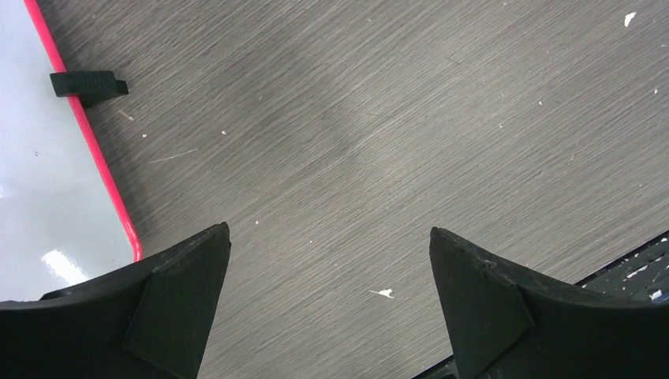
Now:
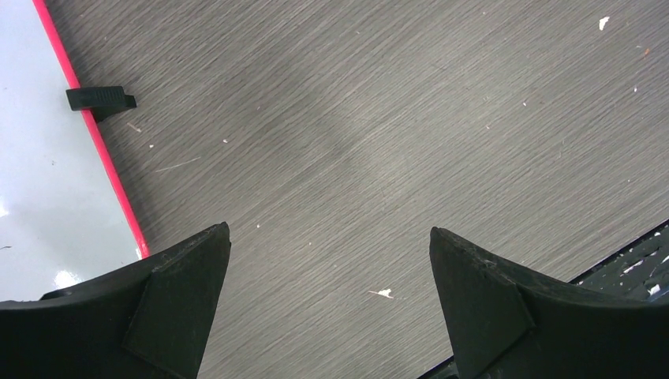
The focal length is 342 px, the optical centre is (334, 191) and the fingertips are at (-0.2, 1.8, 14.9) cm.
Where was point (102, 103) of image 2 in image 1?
[91, 89]
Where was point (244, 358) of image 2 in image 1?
[240, 355]
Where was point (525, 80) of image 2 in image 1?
[542, 77]
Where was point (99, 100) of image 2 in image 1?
[87, 86]
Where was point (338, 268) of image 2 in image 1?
[339, 267]
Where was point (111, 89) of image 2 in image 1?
[100, 74]
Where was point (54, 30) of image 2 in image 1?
[36, 6]
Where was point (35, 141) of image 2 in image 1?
[17, 129]
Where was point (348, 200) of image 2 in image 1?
[351, 198]
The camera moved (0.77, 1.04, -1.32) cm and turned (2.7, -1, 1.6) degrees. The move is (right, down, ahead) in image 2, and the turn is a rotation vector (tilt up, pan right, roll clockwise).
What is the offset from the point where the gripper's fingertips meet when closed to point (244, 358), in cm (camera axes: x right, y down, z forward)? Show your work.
In image 1: (240, 355)
Lens distortion: small
Corrected for the turn = (240, 355) rotated by (-2.7, 1, -1.6) degrees = (249, 377)
Parallax in y = 377 - 358 = 19 px
Pixels from centre = 377 - 191 = 186 px
Depth = (focal length * move down - pixels from centre * move ahead) / parallax = (342 * 1.04 - 186 * (-1.32)) / 19 = (355.68 - (-245.52)) / 19 = 601.2 / 19 = 31.6 cm
Right of the camera = (x - centre x) * depth / focal length = (244 - 334) * 31.6 / 342 = -8.3 cm
Down from the camera = (y - centre y) * depth / focal length = (358 - 191) * 31.6 / 342 = 15.4 cm
Offset = (right, down, depth) - fingertips = (-8.3, 15.4, 31.6) - (-0.2, 1.8, 14.9) = (-8.1, 13.6, 16.7) cm
Would closing now pinch that exact spot? no
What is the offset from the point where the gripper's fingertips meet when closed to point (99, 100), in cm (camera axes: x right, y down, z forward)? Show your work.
In image 1: (87, 86)
Lens distortion: small
Corrected for the turn = (87, 86) rotated by (-2.7, 1, -1.6) degrees = (96, 111)
Parallax in y = 111 - 100 = 11 px
Pixels from centre = 111 - 191 = -80 px
Depth = (focal length * move down - pixels from centre * move ahead) / parallax = (342 * 1.04 - (-80) * (-1.32)) / 11 = (355.68 - 105.6) / 11 = 250.08 / 11 = 22.7 cm
Right of the camera: about -15.8 cm
Down from the camera: about -6.1 cm
Offset = (right, down, depth) - fingertips = (-15.8, -6.1, 22.7) - (-0.2, 1.8, 14.9) = (-15.6, -7.9, 7.8) cm
Would closing now pinch that exact spot? no
